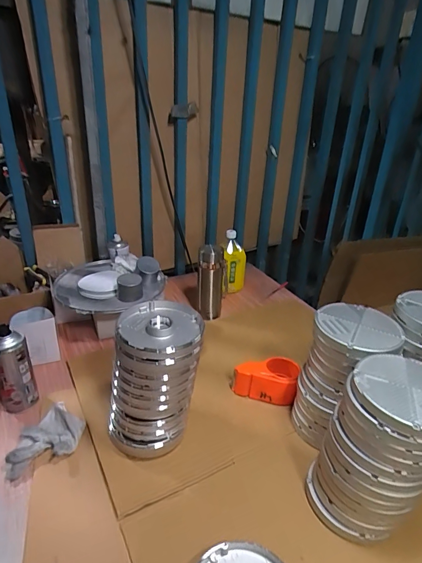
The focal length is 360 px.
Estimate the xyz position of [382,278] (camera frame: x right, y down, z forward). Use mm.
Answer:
(719, -11, 1516)

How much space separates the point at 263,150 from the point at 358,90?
0.404 metres

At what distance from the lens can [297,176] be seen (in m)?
1.281

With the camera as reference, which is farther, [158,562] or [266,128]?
[266,128]

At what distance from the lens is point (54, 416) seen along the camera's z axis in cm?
64.9

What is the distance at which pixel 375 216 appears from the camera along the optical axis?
58.68 inches

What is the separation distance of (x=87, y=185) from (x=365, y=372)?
806mm

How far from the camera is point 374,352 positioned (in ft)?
1.727

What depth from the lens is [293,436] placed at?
2.161 ft

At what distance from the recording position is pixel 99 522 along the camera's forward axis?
0.525m

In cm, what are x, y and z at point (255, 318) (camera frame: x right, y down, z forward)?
(12.2, 10.0, 98.5)

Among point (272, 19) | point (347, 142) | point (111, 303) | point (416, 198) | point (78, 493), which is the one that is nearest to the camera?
point (78, 493)

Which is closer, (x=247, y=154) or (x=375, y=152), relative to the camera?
(x=247, y=154)

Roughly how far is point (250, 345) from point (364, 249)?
79.4cm

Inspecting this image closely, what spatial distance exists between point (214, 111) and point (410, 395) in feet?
2.888

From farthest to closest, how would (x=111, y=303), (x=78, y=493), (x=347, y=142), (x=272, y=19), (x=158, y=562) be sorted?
(x=347, y=142)
(x=272, y=19)
(x=111, y=303)
(x=78, y=493)
(x=158, y=562)

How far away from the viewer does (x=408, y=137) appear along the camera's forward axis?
4.571ft

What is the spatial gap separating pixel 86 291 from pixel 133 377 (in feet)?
1.187

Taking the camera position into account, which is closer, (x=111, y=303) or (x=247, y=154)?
(x=111, y=303)

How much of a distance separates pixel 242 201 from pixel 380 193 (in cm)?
61.2

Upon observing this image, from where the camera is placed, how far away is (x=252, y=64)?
103.8 cm

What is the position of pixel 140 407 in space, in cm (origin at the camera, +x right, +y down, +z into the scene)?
(-11.1, 19.9, 56.9)

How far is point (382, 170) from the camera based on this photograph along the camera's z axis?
1.399 m
